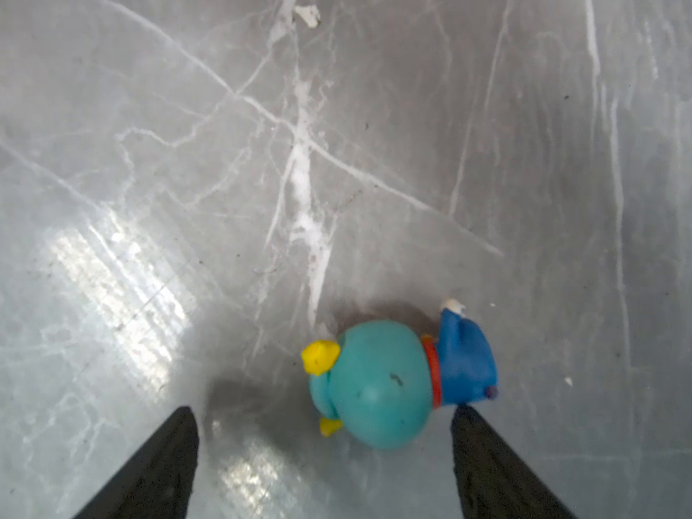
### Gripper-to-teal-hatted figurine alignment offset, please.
0.6 in to the right; 0.7 in up.

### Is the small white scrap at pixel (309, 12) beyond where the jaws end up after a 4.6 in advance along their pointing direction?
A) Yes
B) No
B

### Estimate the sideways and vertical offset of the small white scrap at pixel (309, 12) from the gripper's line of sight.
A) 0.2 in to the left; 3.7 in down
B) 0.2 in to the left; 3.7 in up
B

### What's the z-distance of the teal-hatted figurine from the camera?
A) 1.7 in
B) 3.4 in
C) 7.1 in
B

